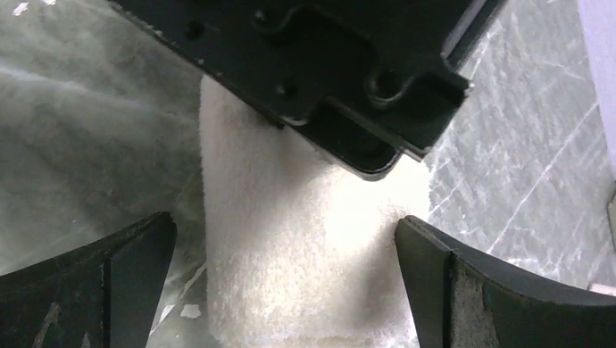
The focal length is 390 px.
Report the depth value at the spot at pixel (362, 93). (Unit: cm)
The spot at pixel (362, 93) lies at roughly 5.8 centimetres from the camera.
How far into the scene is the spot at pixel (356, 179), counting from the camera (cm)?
The estimated depth of the spot at pixel (356, 179) from the camera is 13.6 centimetres.
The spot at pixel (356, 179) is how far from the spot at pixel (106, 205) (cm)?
Straight-line distance, the spot at pixel (106, 205) to the spot at pixel (356, 179): 9.1 centimetres.
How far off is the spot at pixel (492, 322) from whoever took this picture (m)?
In this image, the depth of the spot at pixel (492, 322) is roughly 0.073 metres.
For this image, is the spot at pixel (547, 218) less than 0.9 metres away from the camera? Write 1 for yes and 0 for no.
1
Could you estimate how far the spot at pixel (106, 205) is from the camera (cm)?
The spot at pixel (106, 205) is at a depth of 13.9 centimetres.
